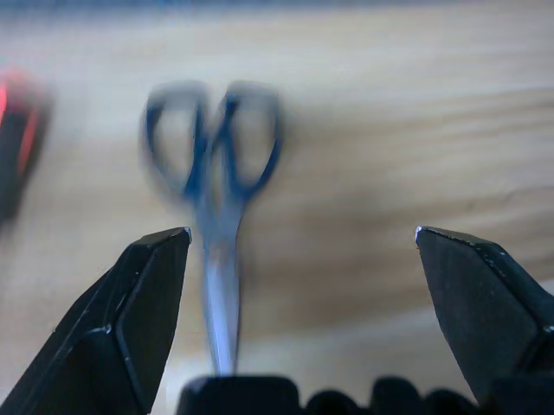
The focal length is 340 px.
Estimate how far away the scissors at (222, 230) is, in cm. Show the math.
Real size ≈ 13.0 cm
Edges: (212, 132), (236, 367)
Size in pixels = √((236 − 212)² + (367 − 132)²) = 236 px
Depth = focal length × real size ÷ size in pixels = 340 × 13.0 ÷ 236 = 18.7 cm
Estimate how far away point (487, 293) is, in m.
0.072
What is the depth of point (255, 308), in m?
0.170
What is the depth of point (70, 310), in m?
0.065
